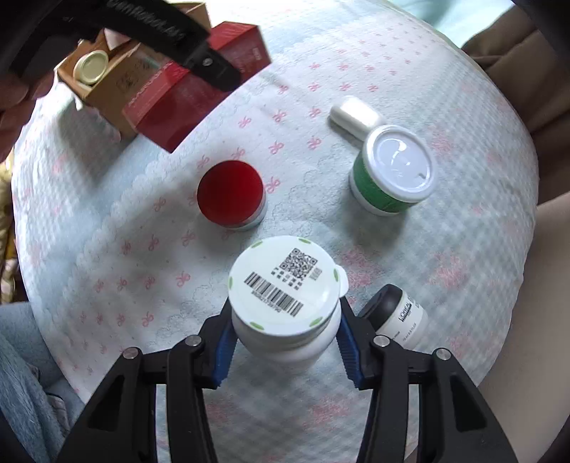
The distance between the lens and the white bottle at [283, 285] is 0.08 meters.
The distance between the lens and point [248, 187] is 0.16 meters.
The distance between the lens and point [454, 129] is 0.21 meters.
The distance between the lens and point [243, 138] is 0.21 meters.
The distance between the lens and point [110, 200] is 0.20 meters.
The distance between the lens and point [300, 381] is 0.18 meters.
